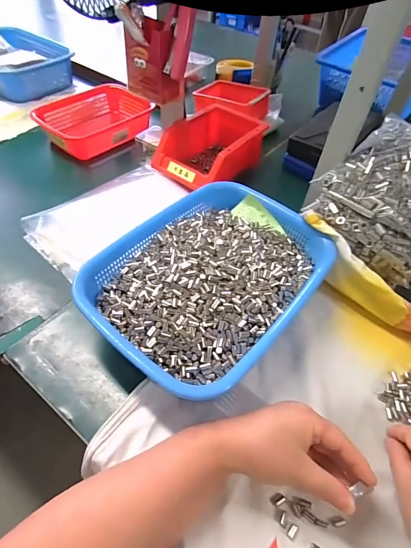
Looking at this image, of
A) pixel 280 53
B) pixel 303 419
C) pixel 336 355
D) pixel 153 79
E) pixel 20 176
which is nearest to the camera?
pixel 303 419

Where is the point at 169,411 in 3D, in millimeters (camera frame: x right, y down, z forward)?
(-36, 139, 331)

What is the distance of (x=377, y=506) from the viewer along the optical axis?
0.969 feet

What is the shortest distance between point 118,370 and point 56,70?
72.8 centimetres

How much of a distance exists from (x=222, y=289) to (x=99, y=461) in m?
0.205

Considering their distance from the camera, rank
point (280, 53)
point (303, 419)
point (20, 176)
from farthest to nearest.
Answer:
point (280, 53) > point (20, 176) > point (303, 419)

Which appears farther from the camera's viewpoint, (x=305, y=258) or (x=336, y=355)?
(x=305, y=258)

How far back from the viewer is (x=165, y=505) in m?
0.246

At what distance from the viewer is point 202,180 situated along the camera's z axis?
531 millimetres

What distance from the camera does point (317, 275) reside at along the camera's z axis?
0.384 metres

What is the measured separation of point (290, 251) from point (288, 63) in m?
0.592

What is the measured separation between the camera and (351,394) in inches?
14.23

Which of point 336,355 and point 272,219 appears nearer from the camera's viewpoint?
point 336,355

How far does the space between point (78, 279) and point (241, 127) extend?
47.7 cm

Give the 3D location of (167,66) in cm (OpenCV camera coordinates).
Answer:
(-5.4, -29.8, 46.9)

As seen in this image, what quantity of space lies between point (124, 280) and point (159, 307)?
0.061 meters

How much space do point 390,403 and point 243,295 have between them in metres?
0.199

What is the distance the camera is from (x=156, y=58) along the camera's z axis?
1.515 ft

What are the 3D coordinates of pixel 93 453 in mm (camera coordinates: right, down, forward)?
(-105, 169, 309)

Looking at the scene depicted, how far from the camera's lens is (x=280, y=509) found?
29.0 centimetres

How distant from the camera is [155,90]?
1.639ft

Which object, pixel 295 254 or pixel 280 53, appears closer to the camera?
pixel 295 254

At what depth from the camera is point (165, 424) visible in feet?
1.053
